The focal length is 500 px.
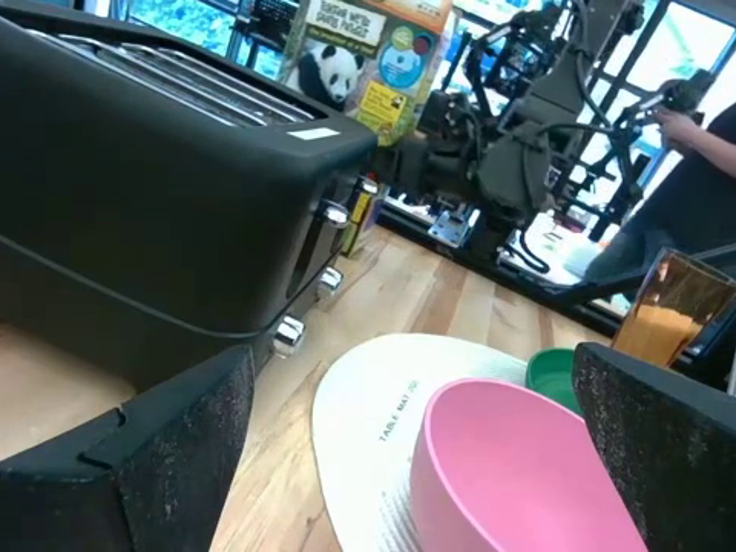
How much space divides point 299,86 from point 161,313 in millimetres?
361

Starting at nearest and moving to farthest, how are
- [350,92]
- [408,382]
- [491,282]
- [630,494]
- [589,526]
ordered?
[630,494] → [589,526] → [408,382] → [350,92] → [491,282]

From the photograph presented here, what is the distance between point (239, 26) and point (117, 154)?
3.60m

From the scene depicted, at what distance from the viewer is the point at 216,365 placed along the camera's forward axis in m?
0.09

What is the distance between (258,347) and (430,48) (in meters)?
0.36

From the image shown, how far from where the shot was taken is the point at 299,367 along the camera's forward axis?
0.38 meters

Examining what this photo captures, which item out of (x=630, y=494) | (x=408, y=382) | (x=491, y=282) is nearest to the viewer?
(x=630, y=494)

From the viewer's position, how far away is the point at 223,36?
340.1 cm

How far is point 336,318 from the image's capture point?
47.1 centimetres

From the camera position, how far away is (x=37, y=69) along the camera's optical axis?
9.09 inches

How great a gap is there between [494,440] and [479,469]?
0.070 ft

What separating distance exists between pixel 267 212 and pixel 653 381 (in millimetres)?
188

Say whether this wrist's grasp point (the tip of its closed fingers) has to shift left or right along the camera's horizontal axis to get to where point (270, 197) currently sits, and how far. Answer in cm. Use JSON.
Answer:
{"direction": "left", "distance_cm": 5.6}

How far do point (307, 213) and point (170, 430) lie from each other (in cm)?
19.4

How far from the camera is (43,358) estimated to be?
0.29m

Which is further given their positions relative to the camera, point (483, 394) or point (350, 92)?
point (350, 92)

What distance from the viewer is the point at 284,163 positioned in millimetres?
231

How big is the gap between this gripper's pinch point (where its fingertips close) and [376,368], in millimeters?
315

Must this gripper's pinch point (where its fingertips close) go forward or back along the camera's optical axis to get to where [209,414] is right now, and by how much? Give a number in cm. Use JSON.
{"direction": "back", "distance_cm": 2.7}

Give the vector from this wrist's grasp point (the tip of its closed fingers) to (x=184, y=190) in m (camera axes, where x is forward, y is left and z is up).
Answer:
(0.128, 0.098, 0.061)

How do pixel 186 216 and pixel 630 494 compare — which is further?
pixel 186 216

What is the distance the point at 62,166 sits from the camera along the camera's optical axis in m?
0.24

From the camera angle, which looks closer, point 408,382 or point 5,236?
point 5,236

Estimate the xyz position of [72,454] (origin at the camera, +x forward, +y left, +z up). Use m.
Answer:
(0.061, 0.036, -0.022)

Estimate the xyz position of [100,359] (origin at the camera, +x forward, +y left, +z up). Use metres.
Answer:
(0.283, 0.153, -0.048)

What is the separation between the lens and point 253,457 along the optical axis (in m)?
0.29

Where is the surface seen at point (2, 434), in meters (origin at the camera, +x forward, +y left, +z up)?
(0.242, 0.180, -0.078)
